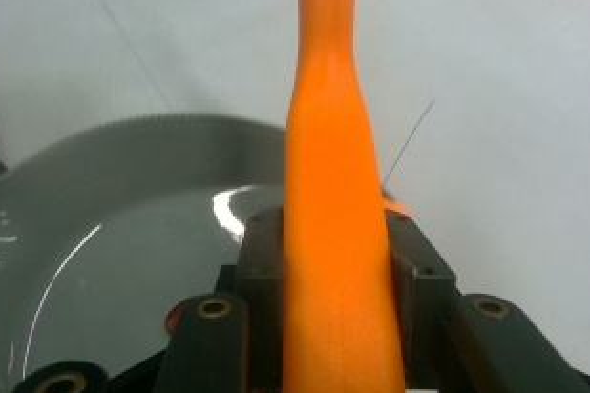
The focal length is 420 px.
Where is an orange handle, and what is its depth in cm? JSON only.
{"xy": [342, 374], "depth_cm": 7.3}
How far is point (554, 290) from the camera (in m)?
0.17
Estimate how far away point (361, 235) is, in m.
0.09
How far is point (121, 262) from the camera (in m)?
0.19
